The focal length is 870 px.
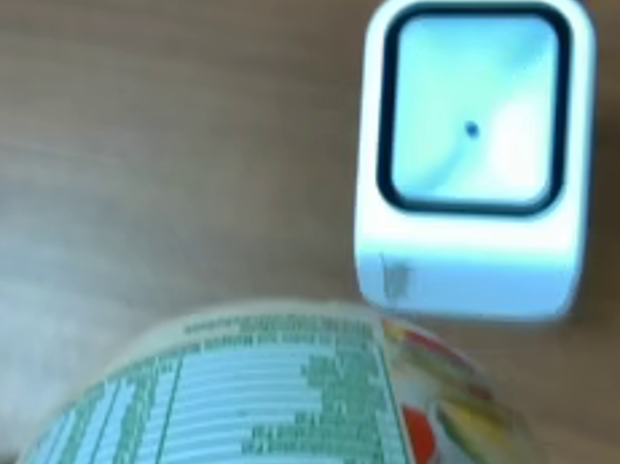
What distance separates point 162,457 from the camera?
71 mm

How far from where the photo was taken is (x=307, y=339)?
0.09 meters

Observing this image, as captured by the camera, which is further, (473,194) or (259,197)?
(259,197)

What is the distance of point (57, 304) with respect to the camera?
0.43 m

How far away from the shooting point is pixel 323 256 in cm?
41.7

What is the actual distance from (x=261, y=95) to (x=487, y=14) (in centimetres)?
14.5

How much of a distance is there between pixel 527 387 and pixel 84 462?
0.33 m

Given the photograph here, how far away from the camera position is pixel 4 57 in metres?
0.49

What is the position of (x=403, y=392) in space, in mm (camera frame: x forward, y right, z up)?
(82, 9, -15)

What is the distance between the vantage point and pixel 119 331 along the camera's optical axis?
419mm

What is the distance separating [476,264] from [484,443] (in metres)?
0.27

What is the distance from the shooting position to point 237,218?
1.418 feet

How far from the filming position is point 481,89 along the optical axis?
347 millimetres

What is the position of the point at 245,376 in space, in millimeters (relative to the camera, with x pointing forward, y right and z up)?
(80, -6, -14)

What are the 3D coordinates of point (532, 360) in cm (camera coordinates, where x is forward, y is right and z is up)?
(38.4, 9.8, -5.7)

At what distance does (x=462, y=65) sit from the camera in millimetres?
349

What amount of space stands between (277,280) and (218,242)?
3.7 centimetres

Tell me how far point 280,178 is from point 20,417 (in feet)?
0.56

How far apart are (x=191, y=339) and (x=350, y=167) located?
35.0cm
